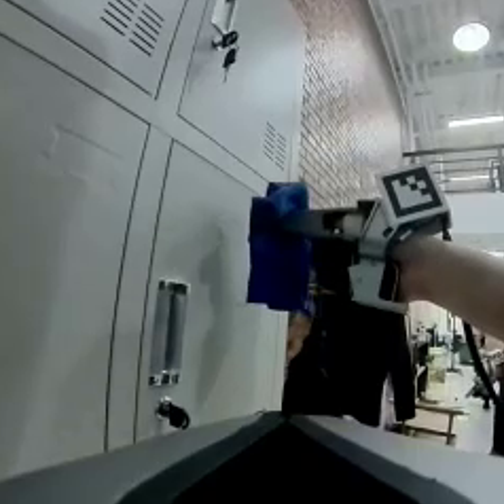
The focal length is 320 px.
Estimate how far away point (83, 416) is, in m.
0.220
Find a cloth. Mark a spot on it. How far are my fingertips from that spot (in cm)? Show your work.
Where the fingertips would meet: pixel (306, 409), depth: about 11.0 cm
Cloth: pixel (282, 246), depth: about 38.3 cm
Ahead = object depth - fingertip depth = 38.3 - 11.0 = 27.3 cm
Right of the fingertips: about -1.1 cm
Down from the fingertips: about -7.3 cm
Total distance = sqrt(ahead^2 + right^2 + down^2) = sqrt(27.3^2 + (-1.1)^2 + (-7.3)^2) = 28.3 cm
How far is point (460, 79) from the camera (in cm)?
422.1
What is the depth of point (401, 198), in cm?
31.8
